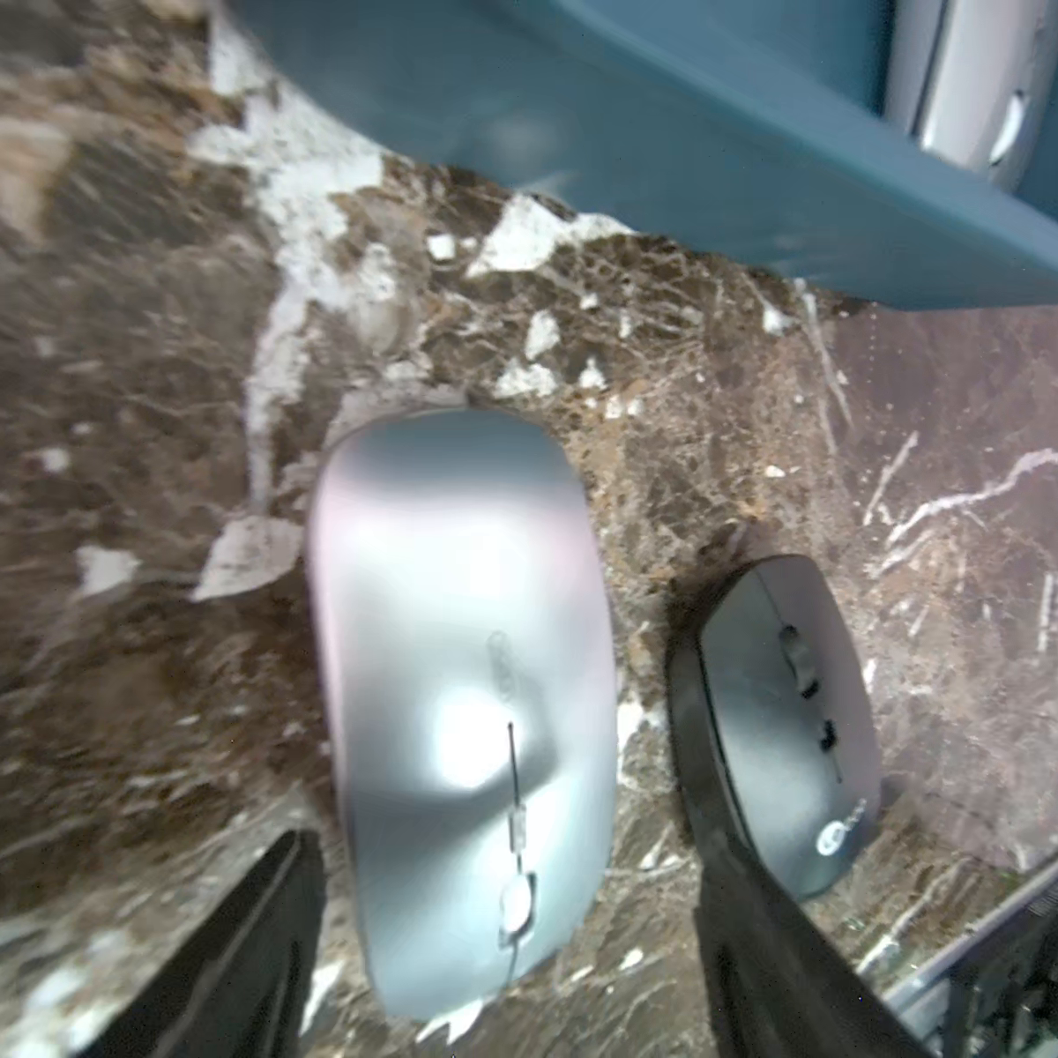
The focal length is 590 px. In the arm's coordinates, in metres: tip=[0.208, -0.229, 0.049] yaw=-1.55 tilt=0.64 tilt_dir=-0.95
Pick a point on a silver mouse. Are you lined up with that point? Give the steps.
Silver mouse: pixel (453, 567)
Spot straight below the gripper: (482, 834)
Error right in the picture: about -0.003 m
Error up in the picture: about 0.043 m
Picture right, in the arm's axes = (cos(yaw), sin(yaw)) = (cos(-1.55), sin(-1.55)) = (0.021, -1.000)
Picture up, in the arm's axes = (-sin(yaw), cos(yaw)) = (1.000, 0.021)
Move = error right * picture right + error up * picture up = -0.003 * (0.021, -1.000) + 0.043 * (1.000, 0.021) = (0.043, 0.004) m
Target = tip + move = (0.208, -0.229) + (0.043, 0.004) = (0.251, -0.225) m
Length of the move = sqrt(0.043^2 + 0.004^2) = 0.043 m
Lined up (within 0.02 m)? 0.043 >= 0.02, so no
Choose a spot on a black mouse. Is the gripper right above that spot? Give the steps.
Black mouse: pixel (771, 718)
Spot straight below the gripper: (482, 834)
Error right in the picture: about 0.082 m
Error up in the picture: about 0.000 m
Picture right, in the arm's axes = (cos(yaw), sin(yaw)) = (cos(-1.55), sin(-1.55)) = (0.021, -1.000)
Picture up, in the arm's axes = (-sin(yaw), cos(yaw)) = (1.000, 0.021)
Move = error right * picture right + error up * picture up = 0.082 * (0.021, -1.000) + 0.000 * (1.000, 0.021) = (0.002, -0.082) m
Target = tip + move = (0.208, -0.229) + (0.002, -0.082) = (0.210, -0.311) m
Length of the move = sqrt(0.002^2 + (-0.082)^2) = 0.082 m
Lined up (within 0.02 m)? 0.082 >= 0.02, so no
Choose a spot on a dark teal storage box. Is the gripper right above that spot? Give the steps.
Dark teal storage box: pixel (741, 100)
Spot straight below the gripper: (482, 834)
Error right in the picture: about 0.008 m
Error up in the picture: about 0.095 m
Picture right, in the arm's axes = (cos(yaw), sin(yaw)) = (cos(-1.55), sin(-1.55)) = (0.021, -1.000)
Picture up, in the arm's axes = (-sin(yaw), cos(yaw)) = (1.000, 0.021)
Move = error right * picture right + error up * picture up = 0.008 * (0.021, -1.000) + 0.095 * (1.000, 0.021) = (0.095, -0.006) m
Target = tip + move = (0.208, -0.229) + (0.095, -0.006) = (0.303, -0.235) m
Length of the move = sqrt(0.095^2 + (-0.006)^2) = 0.095 m
Lined up (within 0.02 m)? 0.095 >= 0.02, so no
